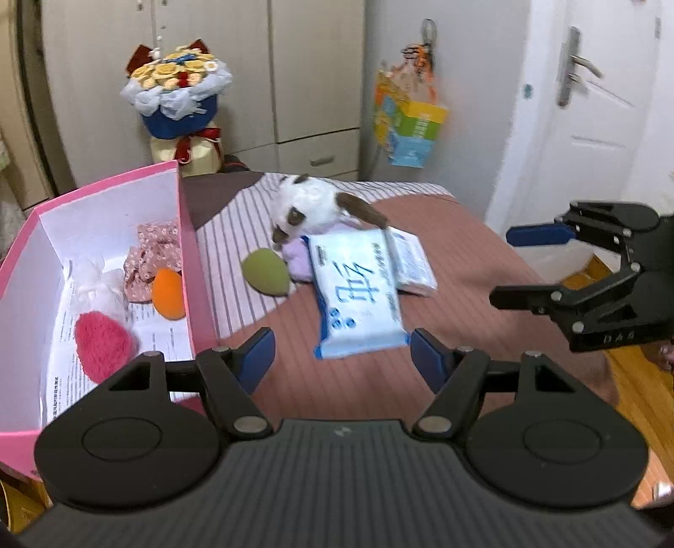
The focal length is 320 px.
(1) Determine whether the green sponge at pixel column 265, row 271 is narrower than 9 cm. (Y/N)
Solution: Y.
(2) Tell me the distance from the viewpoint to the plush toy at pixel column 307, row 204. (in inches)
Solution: 12.2 in.
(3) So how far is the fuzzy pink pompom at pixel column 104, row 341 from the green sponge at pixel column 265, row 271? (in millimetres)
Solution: 166 mm.
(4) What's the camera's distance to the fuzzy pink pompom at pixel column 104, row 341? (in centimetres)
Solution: 20.0 cm.
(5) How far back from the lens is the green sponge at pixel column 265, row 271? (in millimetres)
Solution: 292 mm.
